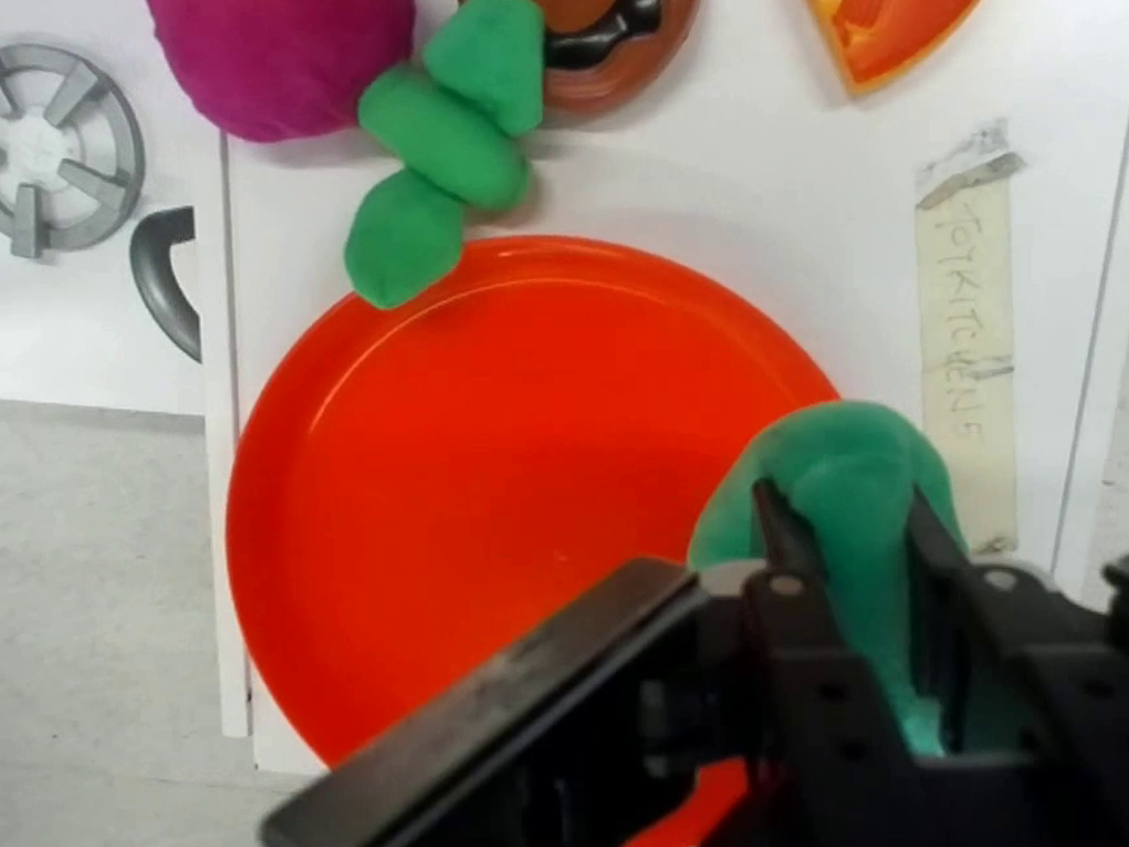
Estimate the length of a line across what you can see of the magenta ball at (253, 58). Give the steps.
Real size ≈ 5.4 cm
Opposite edges: (167, 58), (407, 58)
Apparent size = 407 - 167 = 240 px
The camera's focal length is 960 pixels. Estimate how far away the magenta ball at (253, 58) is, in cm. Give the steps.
Distance from the camera = focal length × real size / apparent size = 960 × 5.4 / 240 = 21.6 cm
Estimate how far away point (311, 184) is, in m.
0.264
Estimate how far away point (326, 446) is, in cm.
27.8
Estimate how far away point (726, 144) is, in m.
0.256
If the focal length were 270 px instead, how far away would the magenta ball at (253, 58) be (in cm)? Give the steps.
Distance from the camera = focal length × real size / apparent size = 270 × 5.4 / 240 = 6.1 cm
